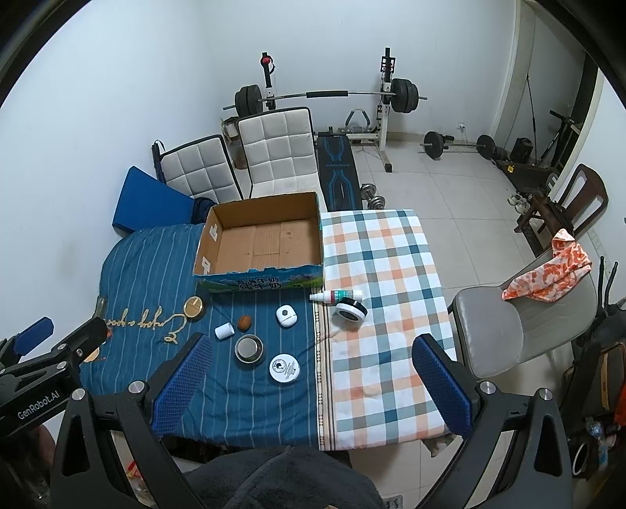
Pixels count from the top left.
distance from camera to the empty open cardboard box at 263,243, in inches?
Approx. 28.6 inches
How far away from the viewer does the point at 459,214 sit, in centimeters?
Approx. 165.2 centimeters
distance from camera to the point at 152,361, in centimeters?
Approx. 54.4 centimeters
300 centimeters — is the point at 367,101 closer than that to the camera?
Yes
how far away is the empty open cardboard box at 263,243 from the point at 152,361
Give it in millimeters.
Approx. 501 millimeters
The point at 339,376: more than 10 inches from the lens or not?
Yes
